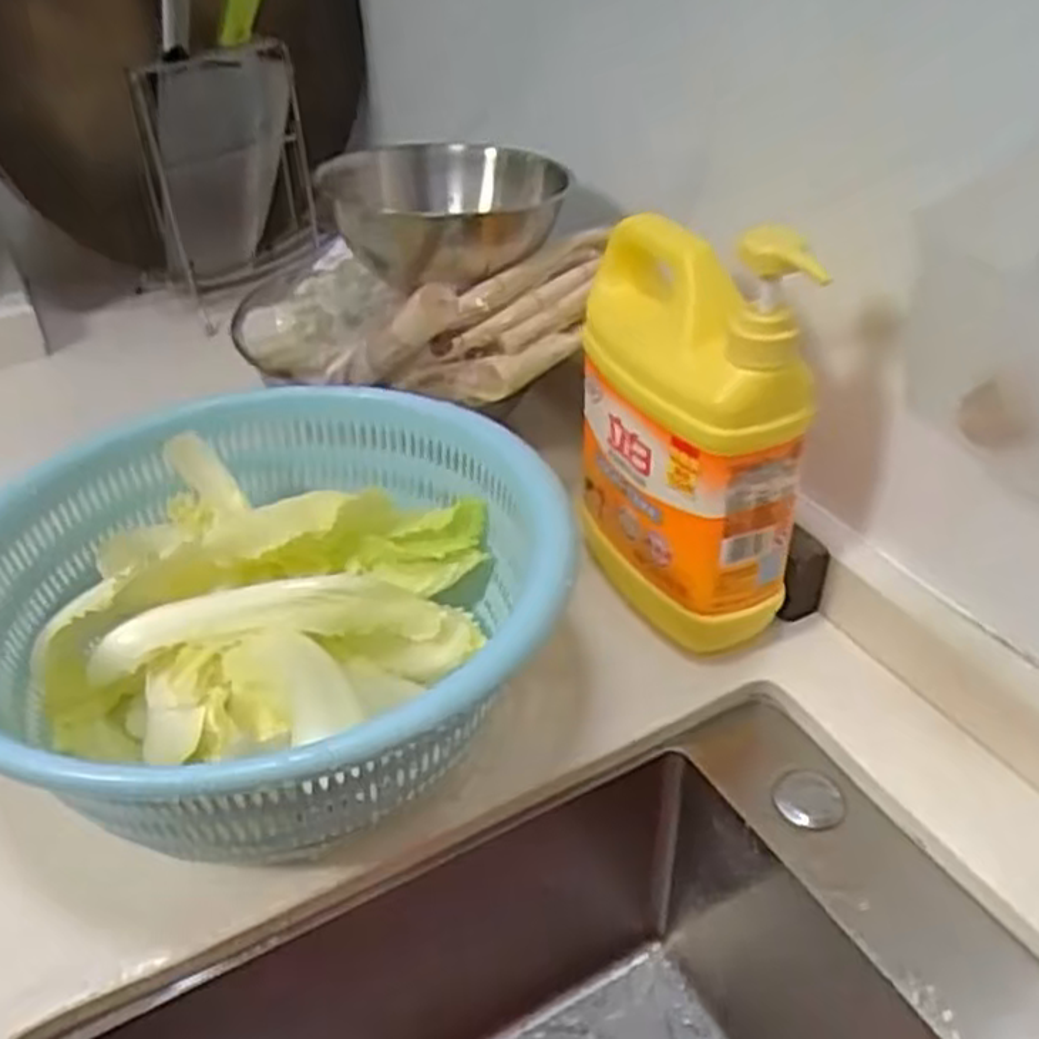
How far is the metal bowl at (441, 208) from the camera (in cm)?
67.6
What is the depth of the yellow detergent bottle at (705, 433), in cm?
55.7
